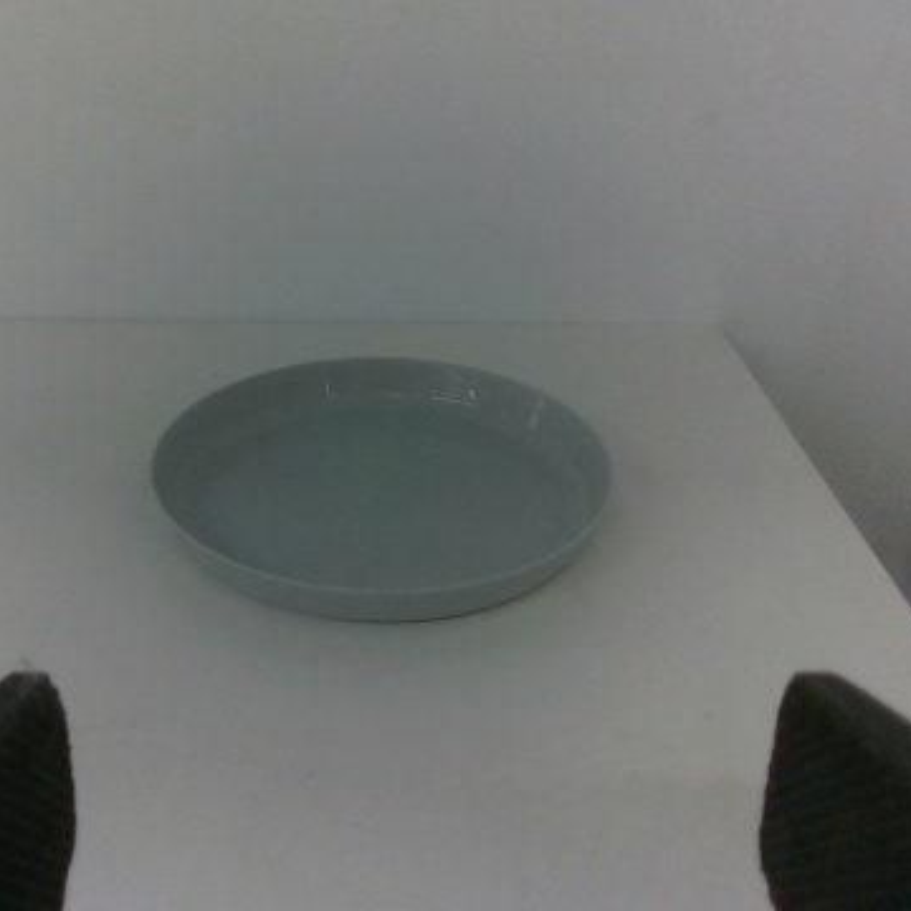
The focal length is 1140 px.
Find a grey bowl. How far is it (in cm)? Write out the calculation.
Location: (385, 484)
Edge pixels: (158, 490), (606, 490)
Apparent size = 606 − 158 = 448 px
Real size ≈ 18.0 cm
Depth = focal length × real size / apparent size = 1140 × 18.0 / 448 = 45.8 cm
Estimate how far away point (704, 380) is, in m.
0.59
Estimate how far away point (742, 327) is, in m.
0.66
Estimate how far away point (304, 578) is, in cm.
42.5
